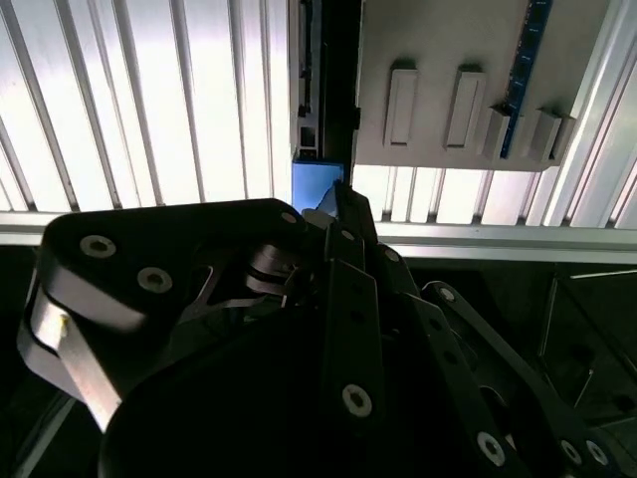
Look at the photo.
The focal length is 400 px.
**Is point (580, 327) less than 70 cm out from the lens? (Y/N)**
N.

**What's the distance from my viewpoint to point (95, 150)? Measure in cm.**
Approximately 32.1 cm.

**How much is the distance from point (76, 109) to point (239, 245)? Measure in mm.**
Approximately 282 mm.

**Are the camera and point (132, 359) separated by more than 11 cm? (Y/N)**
N.

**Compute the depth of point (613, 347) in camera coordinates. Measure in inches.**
Approximately 36.1 in.

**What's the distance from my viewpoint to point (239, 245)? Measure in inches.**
Approximately 3.9 in.

